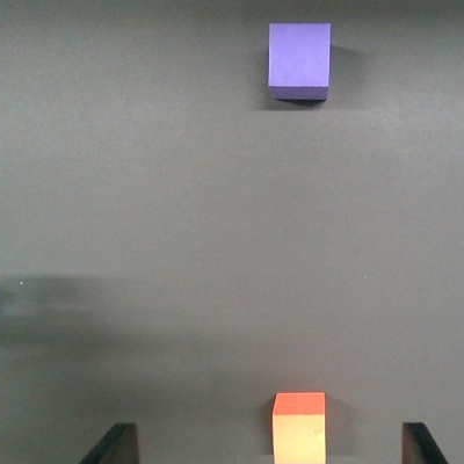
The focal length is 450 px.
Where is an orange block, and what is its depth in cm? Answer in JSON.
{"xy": [299, 412], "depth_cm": 52.0}
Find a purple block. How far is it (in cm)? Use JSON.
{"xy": [299, 45], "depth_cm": 44.2}
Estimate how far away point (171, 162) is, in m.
0.526
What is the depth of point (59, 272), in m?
0.557
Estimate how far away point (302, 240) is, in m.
0.533
